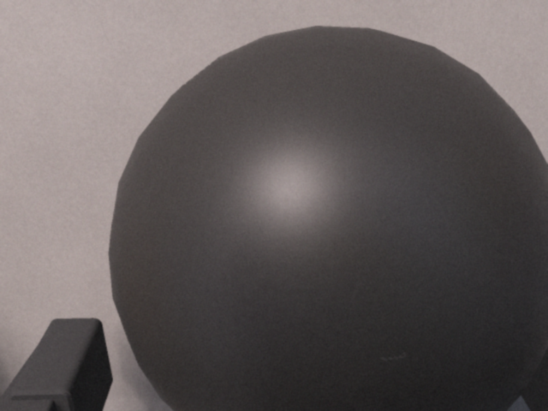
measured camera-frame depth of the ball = 3.9 centimeters
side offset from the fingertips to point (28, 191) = left 5.4 centimeters
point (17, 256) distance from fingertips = 6.2 centimeters
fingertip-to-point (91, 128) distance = 5.8 centimeters
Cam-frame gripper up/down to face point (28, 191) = up
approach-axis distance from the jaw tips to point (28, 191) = 1.5 centimeters
